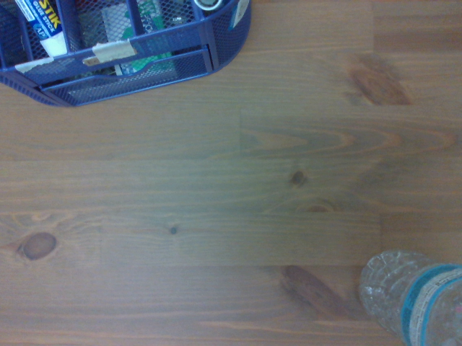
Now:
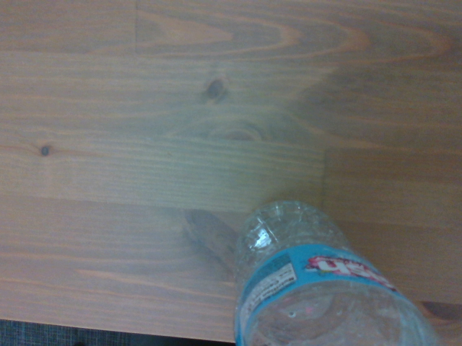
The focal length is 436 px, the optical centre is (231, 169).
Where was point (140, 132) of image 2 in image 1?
[245, 211]
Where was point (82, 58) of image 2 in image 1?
[202, 162]
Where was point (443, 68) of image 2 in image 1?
[452, 155]
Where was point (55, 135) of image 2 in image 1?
[181, 218]
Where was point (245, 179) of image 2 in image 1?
[323, 240]
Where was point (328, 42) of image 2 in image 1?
[373, 141]
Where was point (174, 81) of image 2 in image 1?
[268, 174]
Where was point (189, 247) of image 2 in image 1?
[286, 296]
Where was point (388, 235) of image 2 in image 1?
hidden
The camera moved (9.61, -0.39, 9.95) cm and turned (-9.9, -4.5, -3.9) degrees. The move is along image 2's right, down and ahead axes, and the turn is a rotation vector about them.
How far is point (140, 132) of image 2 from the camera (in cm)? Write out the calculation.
Match in image 1: (245, 211)
Lens distortion: small
Corrected for the turn = (245, 211) rotated by (9.9, 4.5, 3.9) degrees = (279, 138)
Disparity in x = 279 - 140 = 139 px
Pixels from centre = 279 - 231 = 48 px
Depth = (focal length × move right - pixels from centre × move ahead) / disparity = (436 × 9.61 - 48 × 9.95) / 139 = (4189.96 - 477.6) / 139 = 3712.36 / 139 = 26.7 cm
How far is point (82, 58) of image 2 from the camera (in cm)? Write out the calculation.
Match in image 1: (202, 162)
Lens distortion: small
Corrected for the turn = (202, 162) rotated by (9.9, 4.5, 3.9) degrees = (239, 85)
Disparity in x = 239 - 82 = 157 px
Pixels from centre = 239 - 231 = 8 px
Depth = (focal length × move right - pixels from centre × move ahead) / disparity = (436 × 9.61 - 8 × 9.95) / 157 = (4189.96 - 79.6) / 157 = 4110.36 / 157 = 26.2 cm
